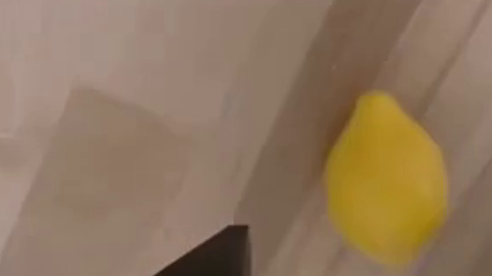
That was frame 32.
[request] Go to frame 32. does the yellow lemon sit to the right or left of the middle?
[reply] right
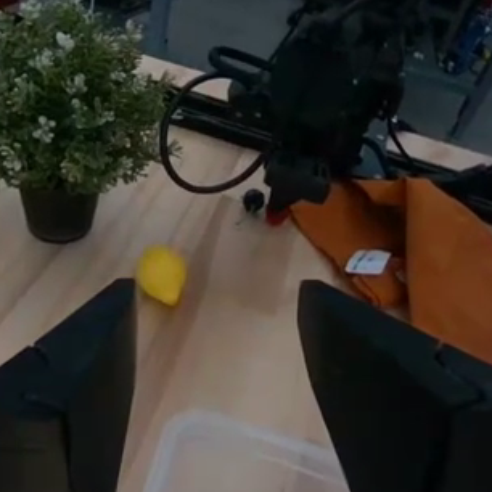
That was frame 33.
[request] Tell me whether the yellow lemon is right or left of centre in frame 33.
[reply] left
